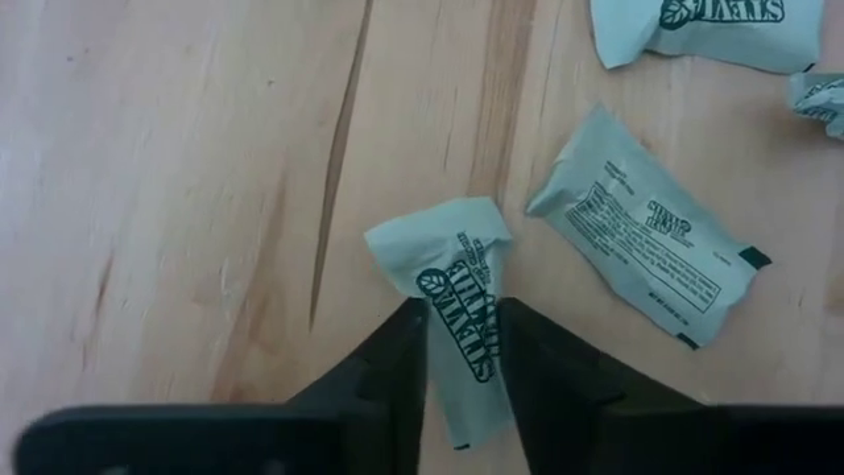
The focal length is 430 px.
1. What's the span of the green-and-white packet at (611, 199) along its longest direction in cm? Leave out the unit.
5.8
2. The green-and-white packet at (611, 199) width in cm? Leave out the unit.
3.0
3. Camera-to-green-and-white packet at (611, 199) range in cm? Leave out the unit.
10.7
